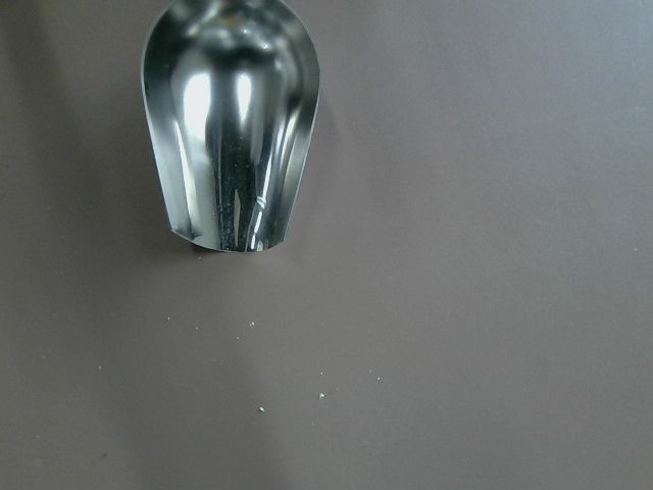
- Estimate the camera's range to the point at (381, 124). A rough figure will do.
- Around 30 centimeters.
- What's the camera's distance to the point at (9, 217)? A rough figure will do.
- I'd say 30 centimeters.
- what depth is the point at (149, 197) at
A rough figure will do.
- Roughly 30 centimeters from the viewpoint.
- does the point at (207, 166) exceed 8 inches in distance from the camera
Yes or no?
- Yes
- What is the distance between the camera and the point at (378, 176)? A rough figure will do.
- Depth: 30 centimeters.
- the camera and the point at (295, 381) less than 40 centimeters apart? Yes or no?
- Yes
